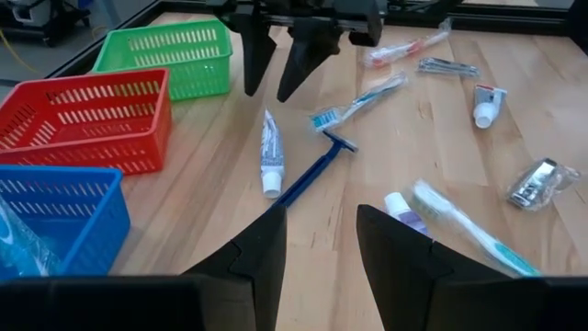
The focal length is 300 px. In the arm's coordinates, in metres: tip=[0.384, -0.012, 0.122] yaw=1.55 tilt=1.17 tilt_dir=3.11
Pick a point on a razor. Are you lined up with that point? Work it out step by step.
Razor: at (310, 172)
Spot straight below the gripper: below the picture
Offset right in the picture ≈ 0.005 m
Offset up in the picture ≈ 0.139 m
Picture right, in the arm's axes = (cos(yaw), sin(yaw)) = (cos(1.55), sin(1.55)) = (0.021, 1.000)
Picture up, in the arm's axes = (-sin(yaw), cos(yaw)) = (-1.000, 0.021)
Move = offset right · picture right + offset up · picture up = 0.005 · (0.021, 1.000) + 0.139 · (-1.000, 0.021) = (-0.139, 0.008) m
Target = tip + move = (0.384, -0.012) + (-0.139, 0.008) = (0.245, -0.004) m
Distance to move = √((-0.139)² + 0.008²) = 0.139 m
Lined up (within 0.02 m)? 0.139 ≥ 0.02, so no
